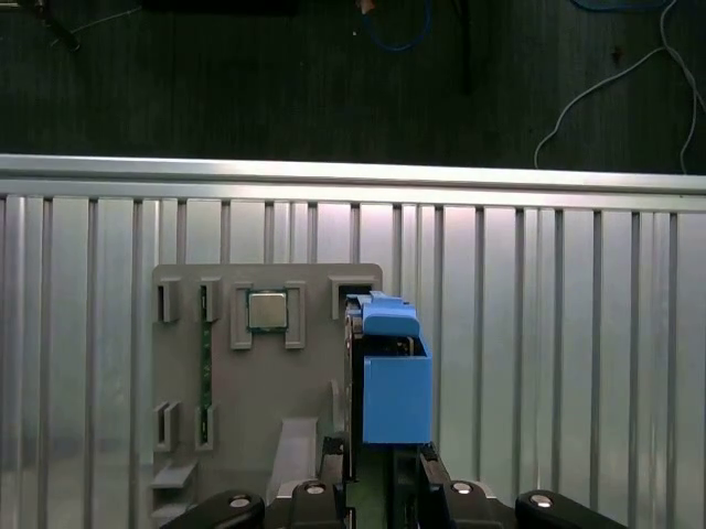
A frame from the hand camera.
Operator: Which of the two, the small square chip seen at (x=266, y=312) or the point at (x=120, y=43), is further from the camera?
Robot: Probably the point at (x=120, y=43).
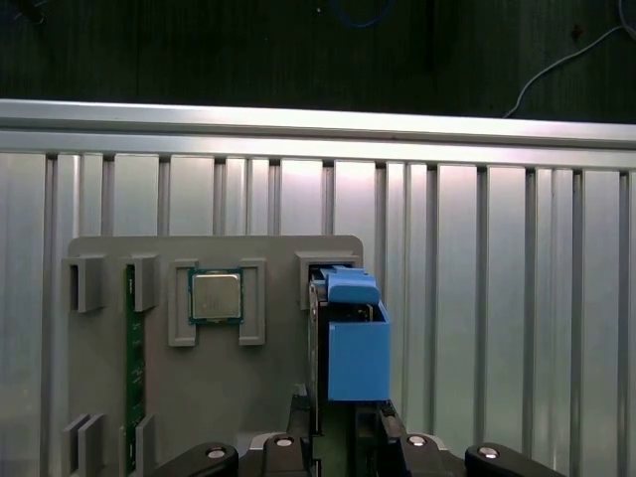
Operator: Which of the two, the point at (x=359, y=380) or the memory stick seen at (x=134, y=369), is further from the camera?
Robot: Probably the memory stick seen at (x=134, y=369).
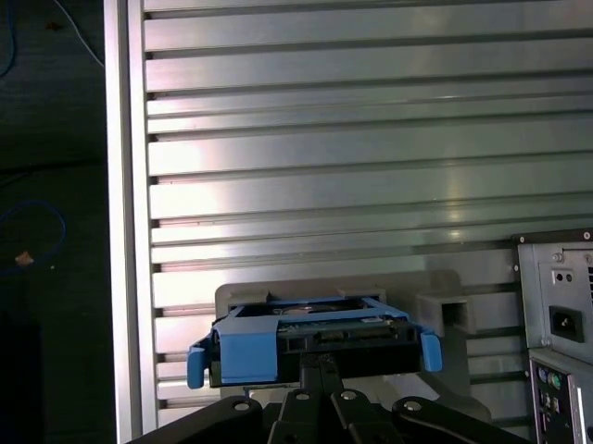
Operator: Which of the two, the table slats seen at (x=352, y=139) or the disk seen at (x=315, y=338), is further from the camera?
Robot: Probably the table slats.
